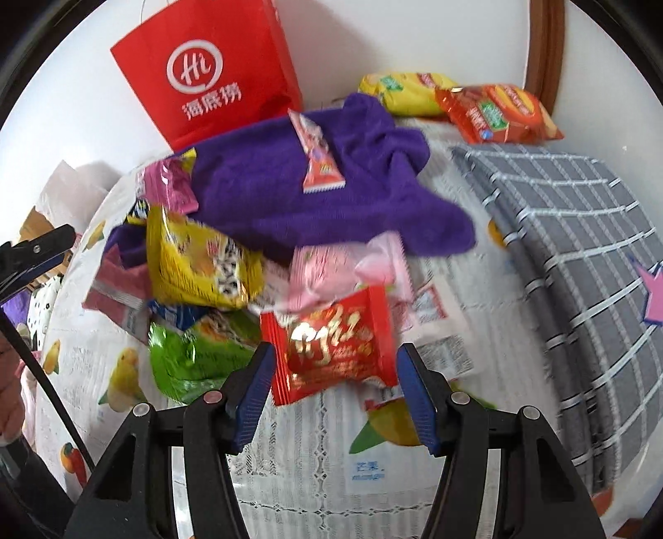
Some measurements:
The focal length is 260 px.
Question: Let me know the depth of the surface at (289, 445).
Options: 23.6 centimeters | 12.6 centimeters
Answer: 12.6 centimeters

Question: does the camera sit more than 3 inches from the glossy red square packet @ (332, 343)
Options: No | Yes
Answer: Yes

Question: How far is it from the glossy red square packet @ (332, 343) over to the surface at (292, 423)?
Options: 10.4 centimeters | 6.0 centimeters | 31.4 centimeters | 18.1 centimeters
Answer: 6.0 centimeters

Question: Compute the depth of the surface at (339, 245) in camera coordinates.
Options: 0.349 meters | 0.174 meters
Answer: 0.174 meters

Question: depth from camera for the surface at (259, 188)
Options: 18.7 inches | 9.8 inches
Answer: 9.8 inches

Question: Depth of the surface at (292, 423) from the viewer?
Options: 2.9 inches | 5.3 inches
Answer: 5.3 inches

